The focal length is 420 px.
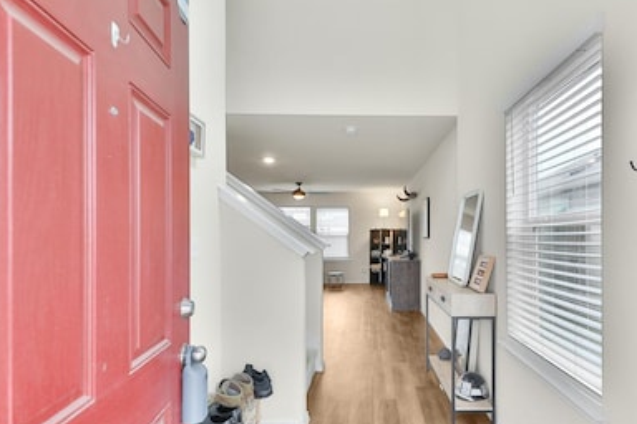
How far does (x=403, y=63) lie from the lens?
349 centimetres

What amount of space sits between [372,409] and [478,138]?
2090mm

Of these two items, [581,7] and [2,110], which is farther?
[581,7]

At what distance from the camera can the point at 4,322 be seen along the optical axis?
55 centimetres

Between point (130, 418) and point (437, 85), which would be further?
point (437, 85)

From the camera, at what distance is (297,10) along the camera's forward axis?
358cm

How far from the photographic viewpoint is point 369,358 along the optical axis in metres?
4.06

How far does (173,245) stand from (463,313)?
2.01 m

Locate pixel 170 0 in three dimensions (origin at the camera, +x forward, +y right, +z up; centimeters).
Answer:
(116, -36, 54)

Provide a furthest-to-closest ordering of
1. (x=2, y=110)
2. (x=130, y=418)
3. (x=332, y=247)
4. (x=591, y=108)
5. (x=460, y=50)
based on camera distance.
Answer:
(x=332, y=247) > (x=460, y=50) > (x=591, y=108) > (x=130, y=418) > (x=2, y=110)

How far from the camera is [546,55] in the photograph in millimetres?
1851

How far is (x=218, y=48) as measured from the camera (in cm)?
281

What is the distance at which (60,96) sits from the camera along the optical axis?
69cm

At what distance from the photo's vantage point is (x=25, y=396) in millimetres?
580

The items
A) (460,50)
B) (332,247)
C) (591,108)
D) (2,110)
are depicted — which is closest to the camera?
(2,110)

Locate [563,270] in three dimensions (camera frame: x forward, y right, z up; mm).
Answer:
(1718, 1099, -263)

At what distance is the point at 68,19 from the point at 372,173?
238 inches

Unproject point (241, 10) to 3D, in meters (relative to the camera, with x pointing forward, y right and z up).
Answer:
(3.59, -0.58, 1.62)

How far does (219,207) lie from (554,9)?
2.13 metres

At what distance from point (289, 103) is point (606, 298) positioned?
281cm

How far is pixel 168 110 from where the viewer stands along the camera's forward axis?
1.13 meters

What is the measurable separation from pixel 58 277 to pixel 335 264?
9730 millimetres

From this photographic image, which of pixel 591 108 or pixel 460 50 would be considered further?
pixel 460 50
